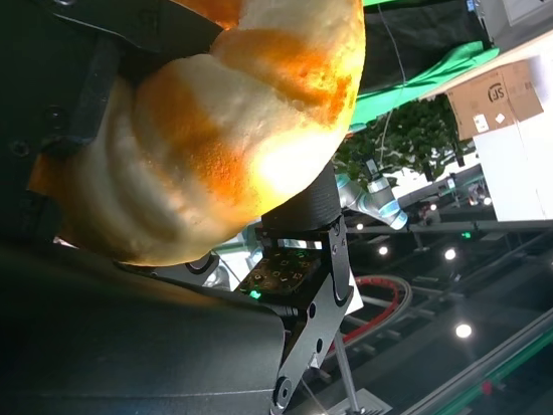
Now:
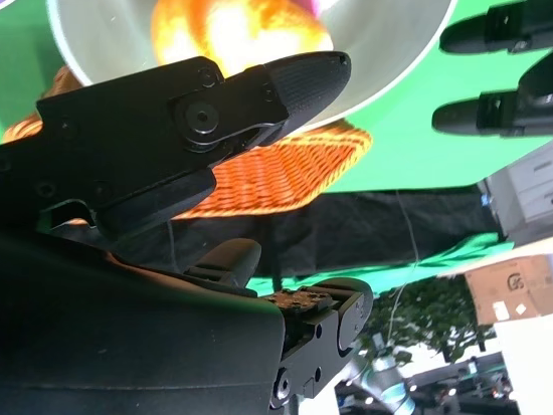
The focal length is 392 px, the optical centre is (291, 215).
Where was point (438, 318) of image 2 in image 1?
[420, 141]
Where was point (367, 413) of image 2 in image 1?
[359, 237]
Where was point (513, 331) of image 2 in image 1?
[492, 140]
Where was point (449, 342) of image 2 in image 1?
[431, 162]
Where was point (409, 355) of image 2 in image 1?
[395, 179]
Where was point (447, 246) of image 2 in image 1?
[434, 62]
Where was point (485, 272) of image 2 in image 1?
[465, 87]
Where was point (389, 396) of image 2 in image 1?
[385, 212]
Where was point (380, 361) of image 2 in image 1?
[375, 184]
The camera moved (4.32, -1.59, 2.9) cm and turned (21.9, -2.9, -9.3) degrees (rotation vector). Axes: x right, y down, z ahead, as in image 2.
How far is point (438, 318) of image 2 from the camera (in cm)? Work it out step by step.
Match in image 1: (420, 141)
Lens distortion: small
Corrected for the turn = (420, 141) rotated by (-21.9, 2.9, 9.3) degrees = (442, 317)
Disparity in x = 442 - 438 = 4 px, too small to triangulate
Depth ≈ 382.9 cm
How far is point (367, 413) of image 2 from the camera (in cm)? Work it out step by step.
Match in image 1: (359, 237)
Lens distortion: small
Corrected for the turn = (359, 237) rotated by (-21.9, 2.9, 9.3) degrees = (370, 414)
Disparity in x = 370 - 367 = 3 px, too small to triangulate
Depth ≈ 466.0 cm
